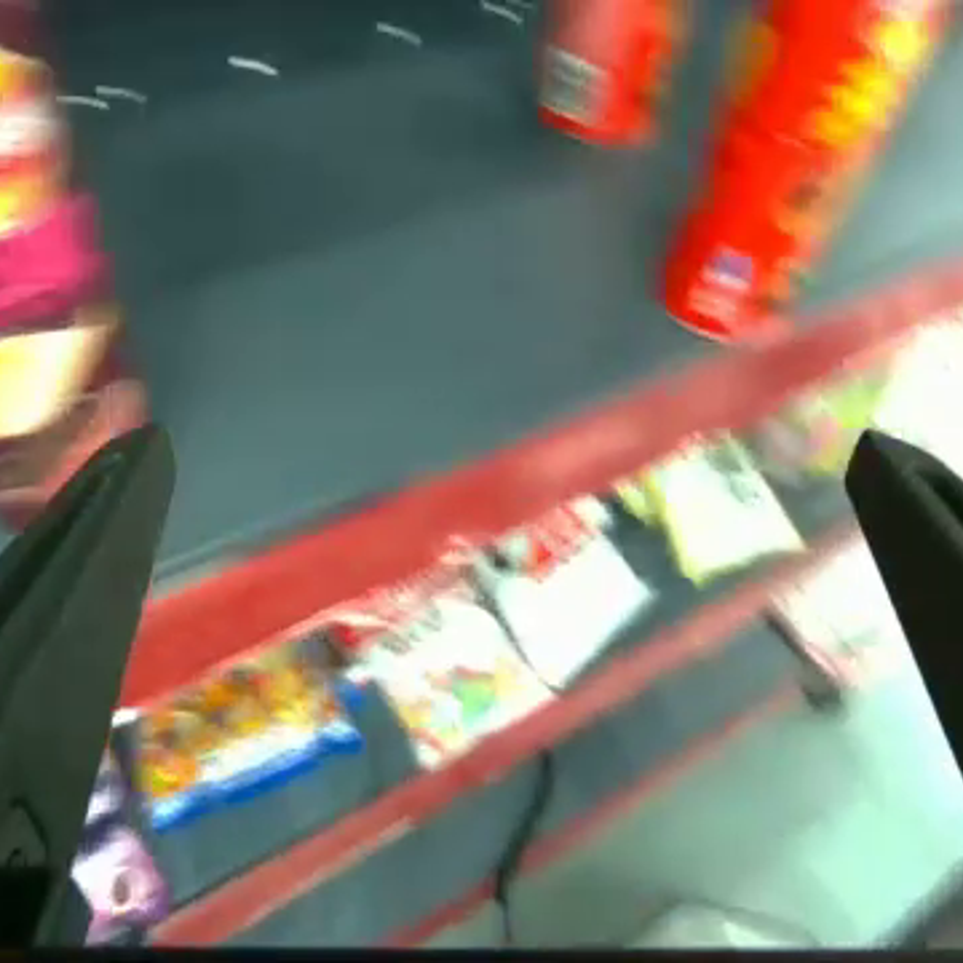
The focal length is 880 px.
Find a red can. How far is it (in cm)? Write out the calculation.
Pixel: (608, 52)
Edges: (544, 73), (667, 73)
Size in the image = 667 − 544 = 123 px
Actual size ≈ 6.8 cm
Depth = focal length × actual size ÷ size in the image = 880 × 6.8 ÷ 123 = 48.7 cm
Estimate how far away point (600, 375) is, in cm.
39.0
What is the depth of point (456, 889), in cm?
105.0
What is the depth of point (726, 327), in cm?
41.1
